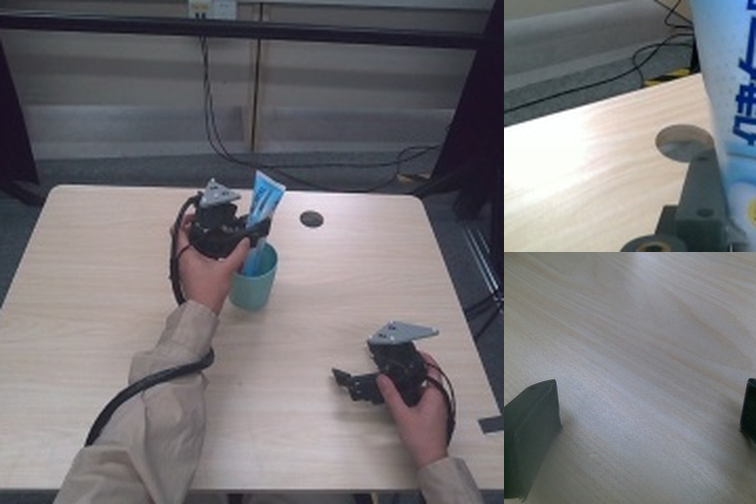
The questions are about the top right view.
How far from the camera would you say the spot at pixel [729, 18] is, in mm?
76 mm
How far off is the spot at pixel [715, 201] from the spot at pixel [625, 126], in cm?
29.4 cm
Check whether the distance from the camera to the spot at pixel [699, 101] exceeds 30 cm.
yes
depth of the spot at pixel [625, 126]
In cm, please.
37.4 cm
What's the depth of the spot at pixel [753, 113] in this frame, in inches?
3.0 in
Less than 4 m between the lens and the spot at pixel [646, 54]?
yes
